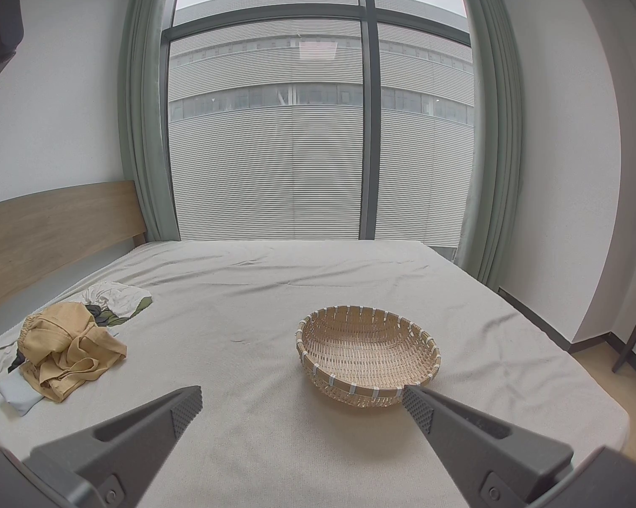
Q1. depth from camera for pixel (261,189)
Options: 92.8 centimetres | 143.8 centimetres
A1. 143.8 centimetres

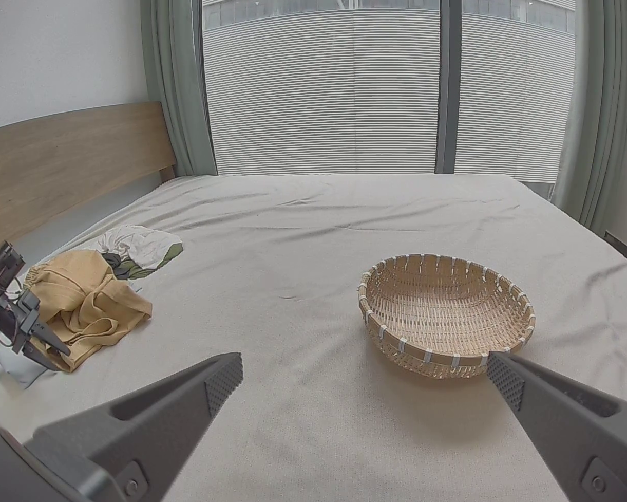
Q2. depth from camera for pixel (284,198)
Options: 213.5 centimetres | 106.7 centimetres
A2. 106.7 centimetres

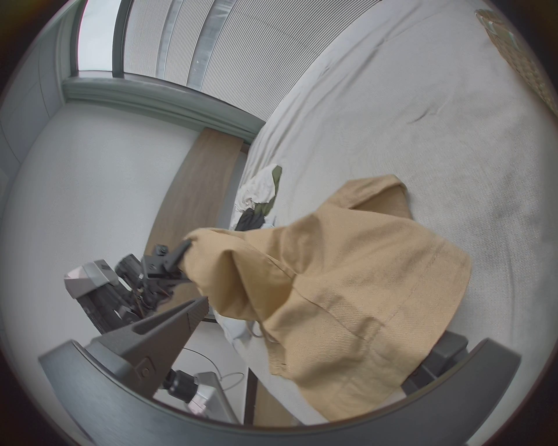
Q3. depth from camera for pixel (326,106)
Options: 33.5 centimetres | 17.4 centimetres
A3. 33.5 centimetres

